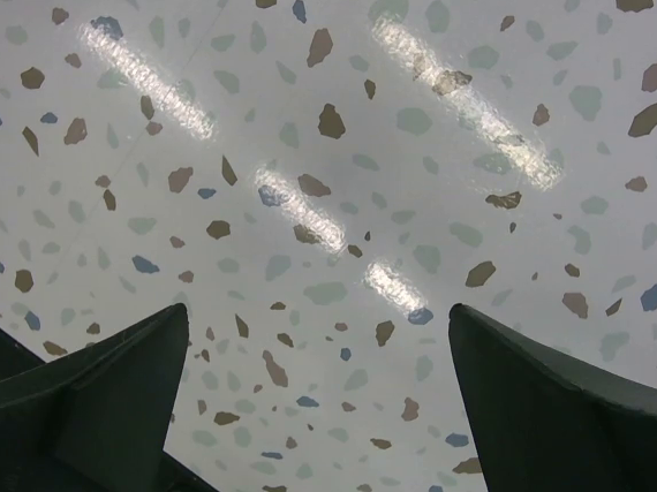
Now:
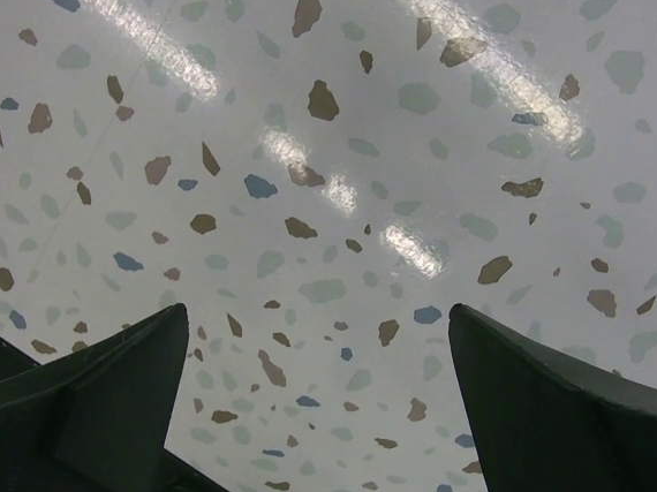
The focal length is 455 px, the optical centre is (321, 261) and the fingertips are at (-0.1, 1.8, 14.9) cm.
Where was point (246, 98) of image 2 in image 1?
[264, 117]
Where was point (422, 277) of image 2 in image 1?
[416, 280]
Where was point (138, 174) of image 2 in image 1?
[162, 183]
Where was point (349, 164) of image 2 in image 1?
[353, 177]
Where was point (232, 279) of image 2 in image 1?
[241, 281]
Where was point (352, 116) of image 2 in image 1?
[356, 136]
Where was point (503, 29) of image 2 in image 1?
[485, 65]
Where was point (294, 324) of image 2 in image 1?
[298, 325]
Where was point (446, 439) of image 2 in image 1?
[437, 439]
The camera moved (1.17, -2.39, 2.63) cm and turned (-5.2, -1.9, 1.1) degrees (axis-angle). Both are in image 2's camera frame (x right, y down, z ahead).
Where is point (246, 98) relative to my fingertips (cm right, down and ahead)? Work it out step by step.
Same point in image 1: (264, 117)
Lens distortion: small
With the camera's turn undone = (264, 117) rotated by (5.2, 1.9, -1.1) degrees = (274, 72)
Shift in x = 274 - 246 = 28 px
Pixels from centre = 274 - 321 = -47 px
Depth = (focal length * move right - pixels from centre * move ahead) / shift = (455 * 1.17 - (-47) * 2.63) / 28 = (532.35 - (-123.61)) / 28 = 655.96 / 28 = 23.4 cm
Right of the camera = (x - centre x) * depth / focal length = (246 - 321) * 23.4 / 455 = -3.9 cm
Down from the camera = (y - centre y) * depth / focal length = (98 - 261) * 23.4 / 455 = -8.4 cm
Offset = (right, down, depth) - fingertips = (-3.9, -8.4, 23.4) - (-0.1, 1.8, 14.9) = (-3.8, -10.2, 8.5) cm
Would closing now pinch that exact spot? no
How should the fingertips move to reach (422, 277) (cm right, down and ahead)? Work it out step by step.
Same point in image 1: (416, 280)
Lens distortion: small
With the camera's turn undone = (416, 280) rotated by (5.2, 1.9, -1.1) degrees = (432, 237)
Shift in y = 237 - 277 = -40 px
Pixels from centre = 237 - 261 = -24 px
Depth = (focal length * move down - pixels from centre * move ahead) / shift = (455 * (-2.39) - (-24) * 2.63) / (-40) = (-1087.45 - (-63.12)) / (-40) = -1024.33 / (-40) = 25.6 cm
Right of the camera = (x - centre x) * depth / focal length = (422 - 321) * 25.6 / 455 = 5.7 cm
Down from the camera = (y - centre y) * depth / focal length = (277 - 261) * 25.6 / 455 = 0.9 cm
Offset = (right, down, depth) - fingertips = (5.7, 0.9, 25.6) - (-0.1, 1.8, 14.9) = (5.8, -0.9, 10.7) cm
Would closing now pinch that exact spot? no
